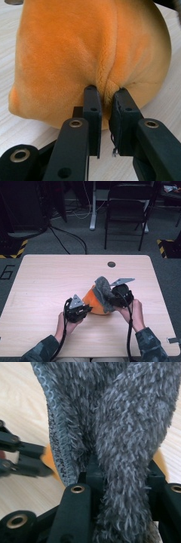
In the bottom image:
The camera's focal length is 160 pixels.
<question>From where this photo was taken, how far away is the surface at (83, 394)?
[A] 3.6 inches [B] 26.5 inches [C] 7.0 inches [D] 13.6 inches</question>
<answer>[A] 3.6 inches</answer>
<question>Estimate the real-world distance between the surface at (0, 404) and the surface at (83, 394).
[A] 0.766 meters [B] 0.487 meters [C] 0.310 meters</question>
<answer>[C] 0.310 meters</answer>
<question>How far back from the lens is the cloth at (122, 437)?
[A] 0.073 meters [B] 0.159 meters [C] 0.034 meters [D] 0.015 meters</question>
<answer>[A] 0.073 meters</answer>
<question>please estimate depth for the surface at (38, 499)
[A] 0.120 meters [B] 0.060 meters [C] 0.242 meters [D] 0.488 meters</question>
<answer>[C] 0.242 meters</answer>
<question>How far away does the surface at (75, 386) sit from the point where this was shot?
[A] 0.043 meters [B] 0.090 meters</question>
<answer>[B] 0.090 meters</answer>
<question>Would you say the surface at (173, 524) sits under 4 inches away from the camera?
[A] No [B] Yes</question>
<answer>[B] Yes</answer>
